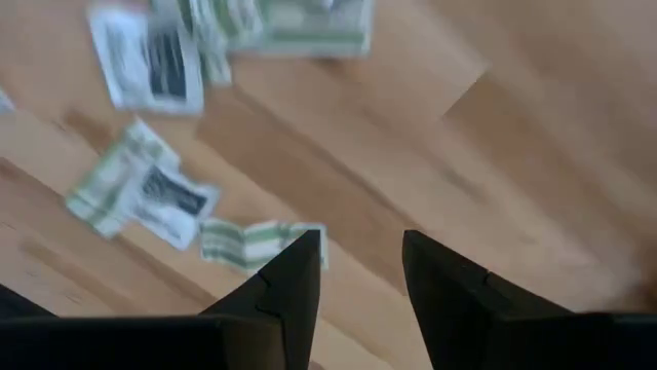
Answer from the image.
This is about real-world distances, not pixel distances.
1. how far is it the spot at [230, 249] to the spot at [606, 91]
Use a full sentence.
The direct distance between the spot at [230, 249] and the spot at [606, 91] works out to 231 millimeters.
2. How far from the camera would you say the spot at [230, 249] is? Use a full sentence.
From where the picture was taken, the spot at [230, 249] is about 212 millimeters away.
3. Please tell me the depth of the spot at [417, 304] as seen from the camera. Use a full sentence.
From where the picture was taken, the spot at [417, 304] is about 91 millimeters away.
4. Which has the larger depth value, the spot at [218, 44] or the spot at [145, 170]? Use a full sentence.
Out of the spot at [218, 44] and the spot at [145, 170], the one further from the camera is the spot at [145, 170].
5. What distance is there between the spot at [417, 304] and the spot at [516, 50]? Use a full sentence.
The segment joining the spot at [417, 304] and the spot at [516, 50] has a length of 144 millimeters.
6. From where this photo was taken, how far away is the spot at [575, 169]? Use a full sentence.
The range from the camera to the spot at [575, 169] is 187 millimeters.
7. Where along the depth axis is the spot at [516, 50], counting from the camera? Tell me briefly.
The spot at [516, 50] sits 167 millimeters from the camera.
